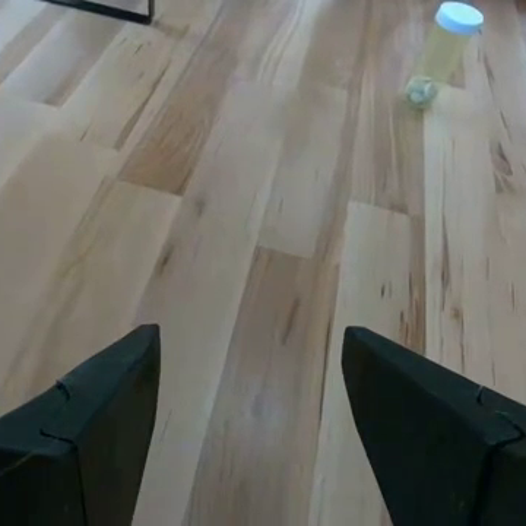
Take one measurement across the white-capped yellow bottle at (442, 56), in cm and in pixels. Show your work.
Real size ≈ 2.4 cm
Edges: (424, 47), (458, 64)
Apparent size = √((458 - 424)² + (64 - 47)²) = 38 px
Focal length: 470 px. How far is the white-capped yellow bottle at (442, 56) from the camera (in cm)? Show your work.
Distance from the camera = focal length × real size / apparent size = 470 × 2.4 / 38 = 29.7 cm
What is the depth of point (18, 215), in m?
0.234
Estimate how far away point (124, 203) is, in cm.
24.6
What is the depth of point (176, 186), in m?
0.256
